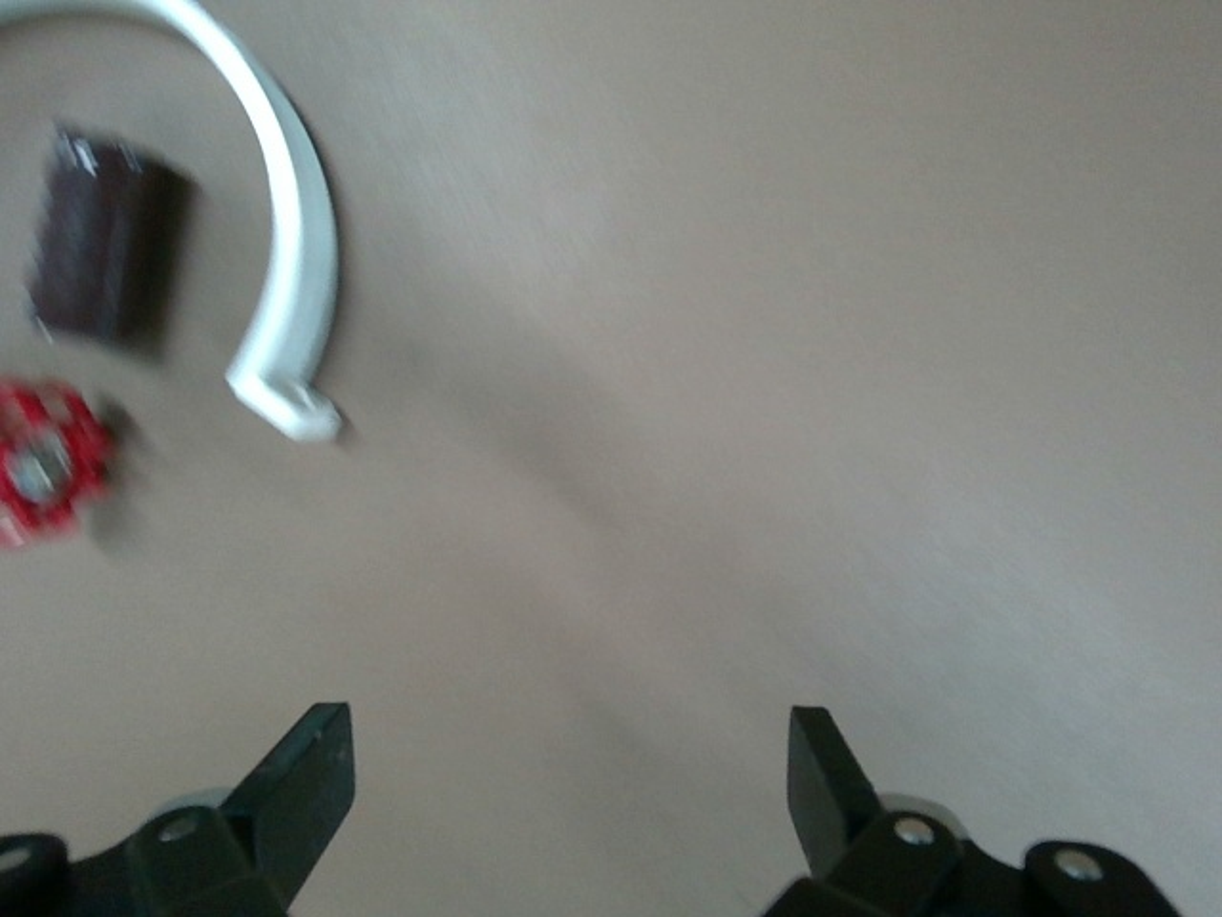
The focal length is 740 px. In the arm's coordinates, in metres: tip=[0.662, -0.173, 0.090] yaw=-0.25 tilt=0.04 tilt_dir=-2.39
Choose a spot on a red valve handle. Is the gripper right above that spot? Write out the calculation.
Red valve handle: pixel (39, 469)
Where the gripper would land: (593, 611)
Offset right in the image ≈ -0.169 m
Offset up in the image ≈ 0.056 m
Image right, in the arm's axes = (cos(yaw), sin(yaw)) = (cos(-0.25), sin(-0.25)) = (0.969, -0.247)
Image up, in the arm's axes = (-sin(yaw), cos(yaw)) = (0.247, 0.969)
Move = offset right × image right + offset up × image up = -0.169 × (0.969, -0.247) + 0.056 × (0.247, 0.969) = (-0.150, 0.096) m
New position = tip + move = (0.662, -0.173) + (-0.150, 0.096) = (0.512, -0.077) m
Length of the move = √((-0.150)² + 0.096²) = 0.178 m
Lined up (within 0.02 m)? 0.178 ≥ 0.02, so no
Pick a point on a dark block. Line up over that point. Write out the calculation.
Dark block: pixel (107, 239)
Where the gripper would land: (593, 611)
Offset right in the image ≈ -0.146 m
Offset up in the image ≈ 0.126 m
Image right, in the arm's axes = (cos(yaw), sin(yaw)) = (cos(-0.25), sin(-0.25)) = (0.969, -0.247)
Image up, in the arm's axes = (-sin(yaw), cos(yaw)) = (0.247, 0.969)
Move = offset right × image right + offset up × image up = -0.146 × (0.969, -0.247) + 0.126 × (0.247, 0.969) = (-0.110, 0.158) m
New position = tip + move = (0.662, -0.173) + (-0.110, 0.158) = (0.552, -0.015) m
Length of the move = √((-0.110)² + 0.158²) = 0.193 m
Already lined up (within 0.02 m)? 0.193 ≥ 0.02, so no
